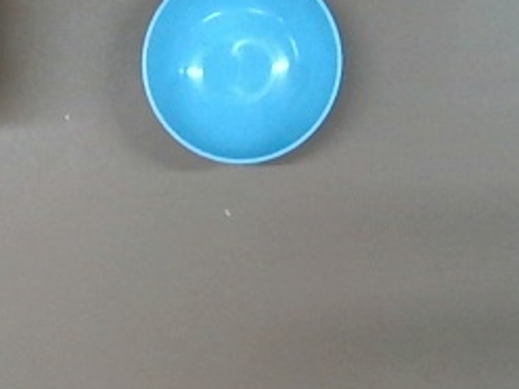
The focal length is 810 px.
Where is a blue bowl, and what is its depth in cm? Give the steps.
Position in the image: (243, 53)
Opposite edges: (143, 61), (342, 61)
Size in the image = 342 - 143 = 199 px
Real size ≈ 13.7 cm
Distance = focal length · real size / size in the image = 810 · 13.7 / 199 = 55.8 cm
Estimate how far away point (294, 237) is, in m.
0.620
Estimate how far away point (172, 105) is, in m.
0.578
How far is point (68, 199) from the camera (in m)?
0.621
